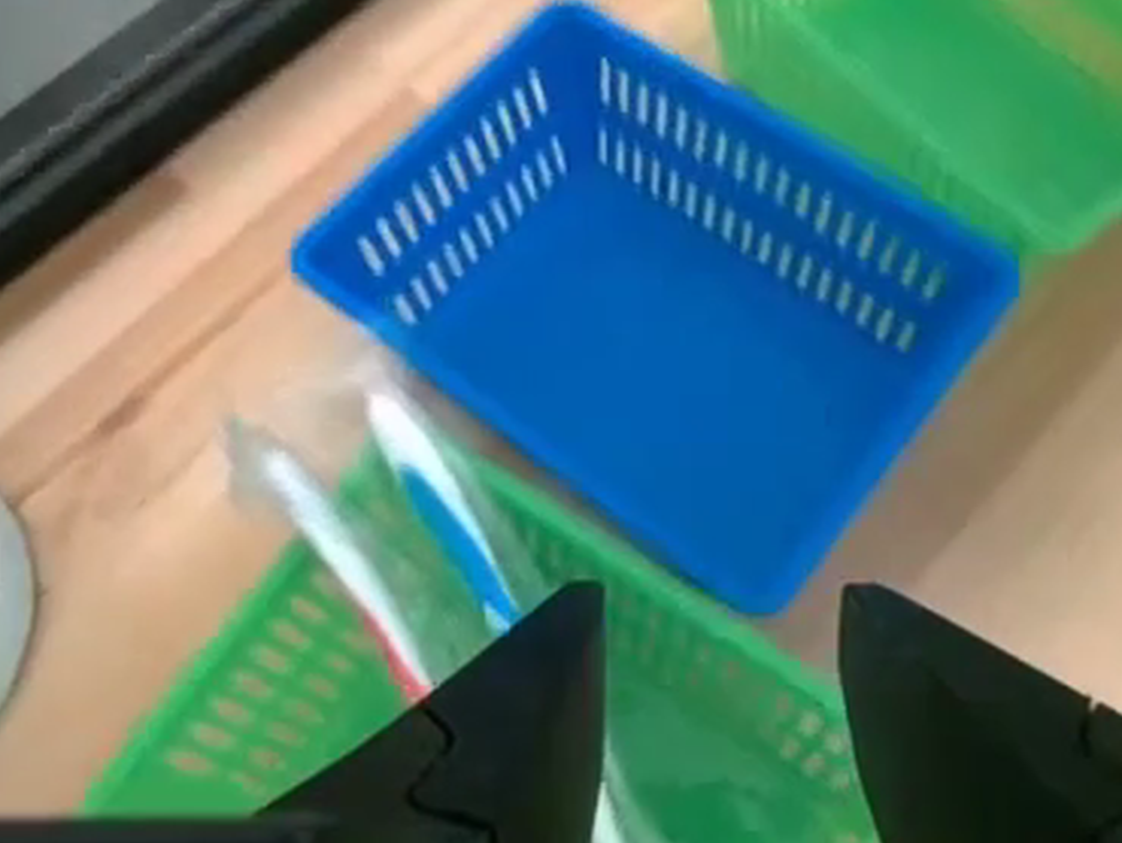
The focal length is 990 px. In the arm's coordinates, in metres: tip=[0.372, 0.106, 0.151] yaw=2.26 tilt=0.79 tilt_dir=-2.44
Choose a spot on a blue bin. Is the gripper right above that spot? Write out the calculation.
Blue bin: pixel (680, 298)
Going straight down, the gripper lands at: (687, 798)
Error right in the picture ≈ 0.001 m
Error up in the picture ≈ 0.144 m
Picture right, in the arm's axes = (cos(yaw), sin(yaw)) = (cos(2.26), sin(2.26)) = (-0.636, 0.772)
Picture up, in the arm's axes = (-sin(yaw), cos(yaw)) = (-0.772, -0.636)
Move = error right × picture right + error up × picture up = 0.001 × (-0.636, 0.772) + 0.144 × (-0.772, -0.636) = (-0.112, -0.091) m
New position = tip + move = (0.372, 0.106) + (-0.112, -0.091) = (0.260, 0.015) m
Length of the move = √((-0.112)² + (-0.091)²) = 0.144 m
Lined up (within 0.02 m)? 0.144 ≥ 0.02, so no
